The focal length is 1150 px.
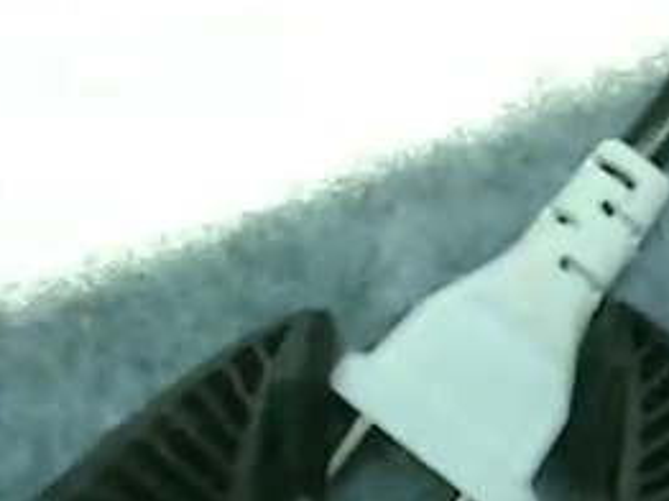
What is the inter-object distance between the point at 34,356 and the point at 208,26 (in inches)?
1.36

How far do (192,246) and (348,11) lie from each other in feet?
0.087

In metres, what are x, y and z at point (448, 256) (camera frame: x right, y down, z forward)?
(0.011, 0.001, 0.109)

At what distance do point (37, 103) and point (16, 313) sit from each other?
1.9 cm

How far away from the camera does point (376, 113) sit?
108 millimetres

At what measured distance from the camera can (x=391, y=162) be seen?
10.9 centimetres

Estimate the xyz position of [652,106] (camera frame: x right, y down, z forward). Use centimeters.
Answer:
(3.0, -1.4, 10.7)

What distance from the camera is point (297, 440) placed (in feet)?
0.331

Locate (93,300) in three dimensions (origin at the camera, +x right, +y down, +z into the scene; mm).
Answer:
(-22, 4, 110)

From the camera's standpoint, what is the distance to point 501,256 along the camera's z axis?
0.106 m

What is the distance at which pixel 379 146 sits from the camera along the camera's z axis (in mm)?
109

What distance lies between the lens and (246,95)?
0.358 ft

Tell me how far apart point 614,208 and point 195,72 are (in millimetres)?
41

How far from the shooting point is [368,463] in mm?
109

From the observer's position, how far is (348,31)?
0.108m

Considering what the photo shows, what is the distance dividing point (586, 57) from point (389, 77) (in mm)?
19

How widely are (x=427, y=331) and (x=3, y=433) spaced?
40 mm

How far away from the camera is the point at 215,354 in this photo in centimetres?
10.9
